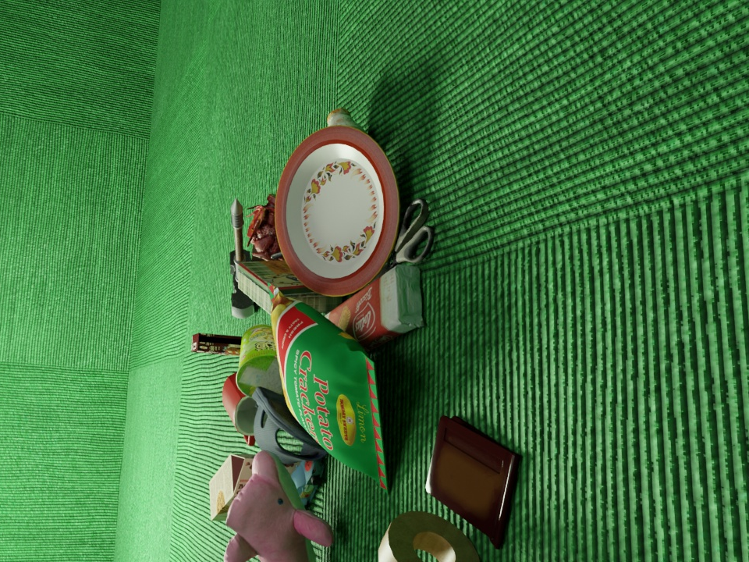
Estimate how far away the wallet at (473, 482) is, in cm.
70.7
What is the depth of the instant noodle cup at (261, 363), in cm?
123.4
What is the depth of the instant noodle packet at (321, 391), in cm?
92.1
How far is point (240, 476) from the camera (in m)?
1.161
